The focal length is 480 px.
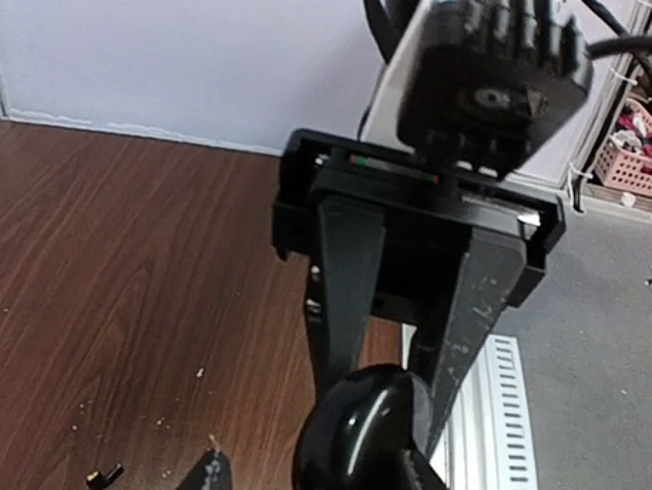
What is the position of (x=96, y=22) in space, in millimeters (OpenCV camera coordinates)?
(-349, -338, 618)

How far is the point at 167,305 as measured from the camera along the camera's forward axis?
0.464 metres

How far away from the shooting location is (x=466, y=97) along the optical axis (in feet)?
0.307

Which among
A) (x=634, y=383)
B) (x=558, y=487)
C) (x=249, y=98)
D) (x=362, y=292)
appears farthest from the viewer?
(x=249, y=98)

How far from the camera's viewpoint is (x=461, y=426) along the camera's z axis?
404mm

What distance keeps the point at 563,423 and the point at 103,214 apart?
56.6 centimetres

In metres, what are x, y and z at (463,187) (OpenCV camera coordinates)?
(0.046, -0.019, 0.156)

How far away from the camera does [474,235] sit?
14.3cm

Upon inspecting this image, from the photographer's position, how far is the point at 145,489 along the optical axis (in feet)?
1.072

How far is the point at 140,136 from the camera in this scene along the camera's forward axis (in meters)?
0.678

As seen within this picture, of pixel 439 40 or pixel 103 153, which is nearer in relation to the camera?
pixel 439 40

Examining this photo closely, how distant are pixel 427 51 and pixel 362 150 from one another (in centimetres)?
7.3

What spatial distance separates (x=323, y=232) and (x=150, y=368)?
1.090 feet

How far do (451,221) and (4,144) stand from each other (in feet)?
2.434

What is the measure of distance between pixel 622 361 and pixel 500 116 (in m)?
0.515

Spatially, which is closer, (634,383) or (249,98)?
(634,383)

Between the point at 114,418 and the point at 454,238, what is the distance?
1.126 feet

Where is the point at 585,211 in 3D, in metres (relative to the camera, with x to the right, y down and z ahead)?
(0.412, -0.049, 0.685)

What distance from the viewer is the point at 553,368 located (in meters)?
0.461

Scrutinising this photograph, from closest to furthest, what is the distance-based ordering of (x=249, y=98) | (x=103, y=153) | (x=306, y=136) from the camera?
(x=306, y=136)
(x=103, y=153)
(x=249, y=98)

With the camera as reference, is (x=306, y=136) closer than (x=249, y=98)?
Yes

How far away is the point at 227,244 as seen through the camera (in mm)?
538

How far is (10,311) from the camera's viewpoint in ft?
1.378
